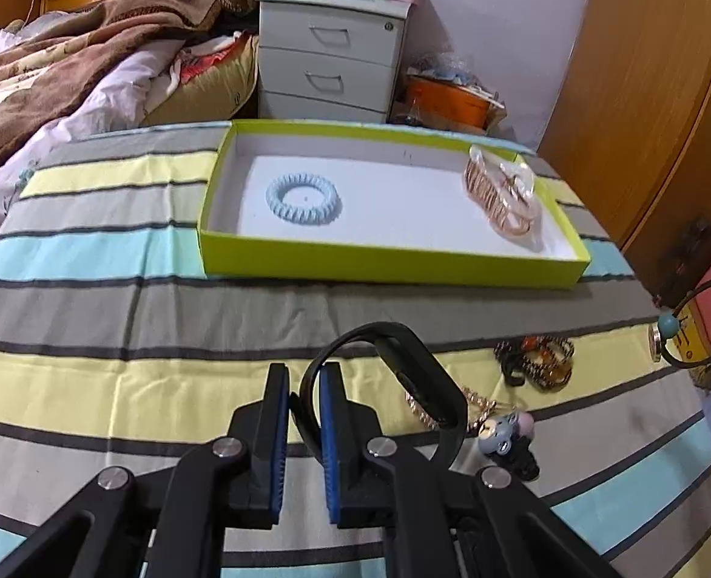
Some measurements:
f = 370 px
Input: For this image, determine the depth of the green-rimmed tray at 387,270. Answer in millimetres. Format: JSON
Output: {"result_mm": 227}
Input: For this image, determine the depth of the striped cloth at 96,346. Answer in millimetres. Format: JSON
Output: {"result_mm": 168}
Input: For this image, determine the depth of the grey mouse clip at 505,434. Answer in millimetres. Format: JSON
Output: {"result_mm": 164}
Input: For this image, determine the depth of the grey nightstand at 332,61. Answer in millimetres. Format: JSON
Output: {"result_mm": 864}
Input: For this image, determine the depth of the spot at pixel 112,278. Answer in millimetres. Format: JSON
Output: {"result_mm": 198}
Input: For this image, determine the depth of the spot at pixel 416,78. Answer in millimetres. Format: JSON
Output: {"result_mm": 1095}
